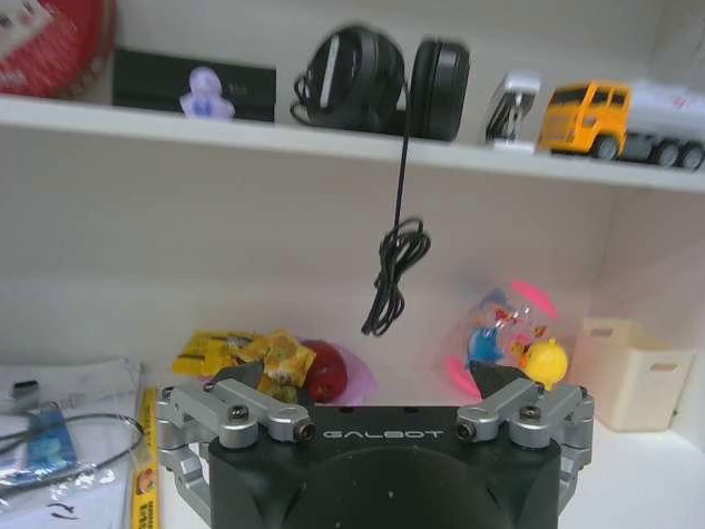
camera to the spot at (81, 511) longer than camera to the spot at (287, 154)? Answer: no
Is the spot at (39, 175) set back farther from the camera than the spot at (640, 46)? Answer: no
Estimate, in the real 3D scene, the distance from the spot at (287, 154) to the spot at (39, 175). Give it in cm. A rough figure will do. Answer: 31 cm
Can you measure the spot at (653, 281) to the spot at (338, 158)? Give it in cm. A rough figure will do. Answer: 50 cm
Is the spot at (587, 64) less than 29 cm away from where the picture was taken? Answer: no
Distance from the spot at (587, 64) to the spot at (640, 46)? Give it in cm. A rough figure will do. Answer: 9 cm
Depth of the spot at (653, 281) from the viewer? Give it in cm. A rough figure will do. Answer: 65 cm
